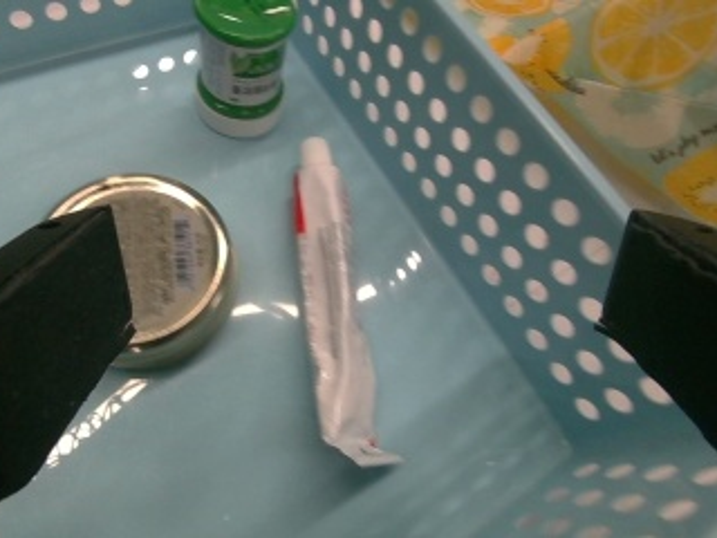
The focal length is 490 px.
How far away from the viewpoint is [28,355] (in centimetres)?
6.1

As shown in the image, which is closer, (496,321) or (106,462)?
(106,462)

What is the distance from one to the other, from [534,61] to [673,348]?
194mm

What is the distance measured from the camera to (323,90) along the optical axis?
0.24 meters

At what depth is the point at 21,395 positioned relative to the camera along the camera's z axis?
6.0 cm

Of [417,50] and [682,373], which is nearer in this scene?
[682,373]

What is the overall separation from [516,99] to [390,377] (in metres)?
0.11

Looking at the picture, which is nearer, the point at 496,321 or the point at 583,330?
the point at 583,330

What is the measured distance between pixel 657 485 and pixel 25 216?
235 millimetres

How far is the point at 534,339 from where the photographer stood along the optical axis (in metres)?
0.19

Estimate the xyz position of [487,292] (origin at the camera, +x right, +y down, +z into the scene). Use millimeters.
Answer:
(52, 10, 200)

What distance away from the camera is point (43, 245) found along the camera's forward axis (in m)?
0.07

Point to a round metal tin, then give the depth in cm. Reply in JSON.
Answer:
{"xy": [164, 263], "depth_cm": 16.6}

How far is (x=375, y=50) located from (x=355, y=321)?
112 millimetres

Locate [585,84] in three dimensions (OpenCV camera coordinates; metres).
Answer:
(0.103, -0.084, 0.224)

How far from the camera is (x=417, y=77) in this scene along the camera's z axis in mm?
187

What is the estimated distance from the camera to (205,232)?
0.17 m

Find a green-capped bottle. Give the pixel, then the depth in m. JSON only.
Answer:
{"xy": [243, 61], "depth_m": 0.186}

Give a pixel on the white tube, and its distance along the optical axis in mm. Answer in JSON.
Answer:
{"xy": [334, 326], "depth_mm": 172}

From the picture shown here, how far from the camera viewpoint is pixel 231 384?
0.583 ft
